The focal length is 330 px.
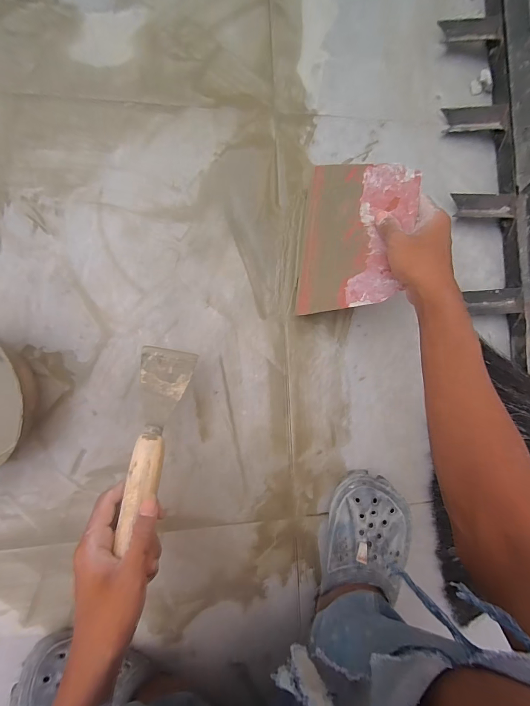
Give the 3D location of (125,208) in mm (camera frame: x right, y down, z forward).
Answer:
(-197, -204, 470)

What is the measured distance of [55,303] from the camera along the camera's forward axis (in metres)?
0.448

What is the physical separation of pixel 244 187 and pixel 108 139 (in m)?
0.202

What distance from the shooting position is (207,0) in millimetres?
510

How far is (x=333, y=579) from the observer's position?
414mm

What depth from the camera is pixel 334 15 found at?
53.4 cm

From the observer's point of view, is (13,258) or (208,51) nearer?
(13,258)

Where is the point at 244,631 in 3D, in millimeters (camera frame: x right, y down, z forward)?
(-28, 376, 451)

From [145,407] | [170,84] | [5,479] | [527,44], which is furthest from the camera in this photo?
[527,44]

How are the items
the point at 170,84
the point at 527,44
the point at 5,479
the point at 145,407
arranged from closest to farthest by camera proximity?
the point at 145,407 < the point at 5,479 < the point at 170,84 < the point at 527,44

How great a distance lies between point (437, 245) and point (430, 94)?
1.248 ft

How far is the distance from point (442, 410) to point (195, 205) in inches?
16.45

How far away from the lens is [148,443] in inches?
13.54

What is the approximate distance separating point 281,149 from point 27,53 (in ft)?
1.226

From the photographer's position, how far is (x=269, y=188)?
1.650 feet

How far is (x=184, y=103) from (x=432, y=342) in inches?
18.99

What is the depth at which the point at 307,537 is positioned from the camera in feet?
1.541

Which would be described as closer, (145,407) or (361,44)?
(145,407)

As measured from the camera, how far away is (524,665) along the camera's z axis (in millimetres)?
167

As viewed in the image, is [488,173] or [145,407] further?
[488,173]

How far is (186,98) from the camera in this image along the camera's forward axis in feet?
1.612

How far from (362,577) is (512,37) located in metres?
0.845

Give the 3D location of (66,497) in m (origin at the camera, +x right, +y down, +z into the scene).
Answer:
(-0.253, 0.184, 0.426)
